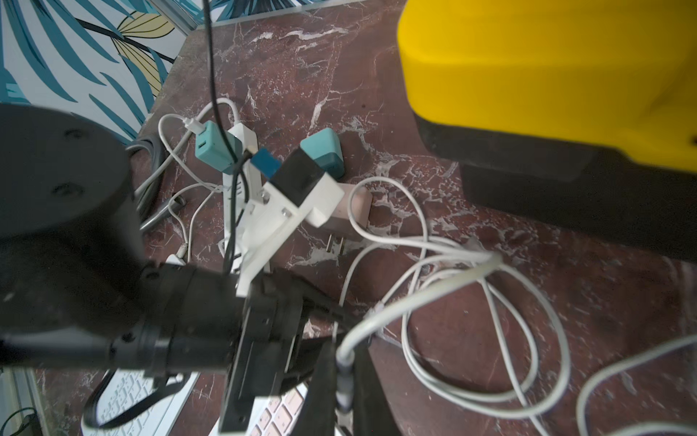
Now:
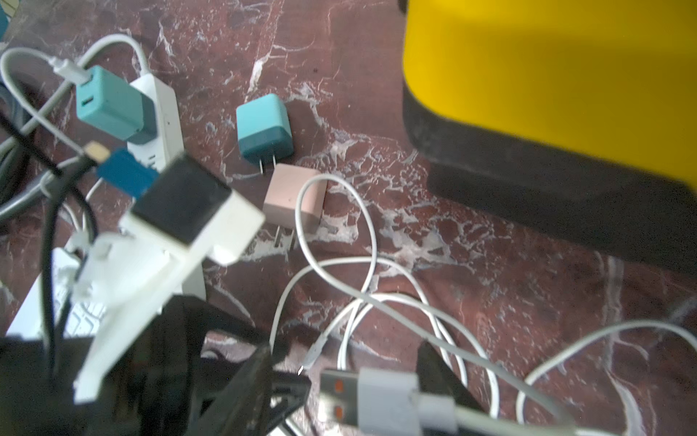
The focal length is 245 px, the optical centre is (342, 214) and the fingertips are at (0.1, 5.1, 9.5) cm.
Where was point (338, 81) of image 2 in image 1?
[383, 112]
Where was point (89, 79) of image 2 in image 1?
[204, 129]
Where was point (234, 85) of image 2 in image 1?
[299, 124]
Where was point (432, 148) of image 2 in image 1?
[438, 150]
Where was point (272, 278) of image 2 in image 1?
[325, 280]
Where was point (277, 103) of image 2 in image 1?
[332, 134]
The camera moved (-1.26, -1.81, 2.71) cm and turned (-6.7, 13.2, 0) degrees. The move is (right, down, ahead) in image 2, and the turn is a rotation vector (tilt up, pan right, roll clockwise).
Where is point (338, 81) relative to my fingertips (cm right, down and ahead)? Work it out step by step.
In image 1: (383, 112)
Lens distortion: small, but non-square pixels can throw off triangulation
Estimated depth ≈ 22.4 cm
Right of the camera ≈ -0.3 cm
Down from the camera ≈ -11.4 cm
Offset = (right, down, depth) - fingertips = (-0.3, -11.4, 22.4) - (0.1, 5.1, 9.5) = (-0.4, -16.5, 12.9) cm
Between the fingers? no
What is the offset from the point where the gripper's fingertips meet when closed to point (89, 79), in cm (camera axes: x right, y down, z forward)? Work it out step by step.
In image 1: (204, 129)
Lens distortion: small, but non-square pixels can throw off triangulation
Estimated depth ≈ 19.1 cm
Right of the camera ≈ -19.8 cm
Down from the camera ≈ -9.9 cm
Offset = (right, down, depth) - fingertips = (-19.8, -9.9, 19.1) - (0.1, 5.1, 9.5) = (-19.9, -15.0, 9.6) cm
Between the fingers? no
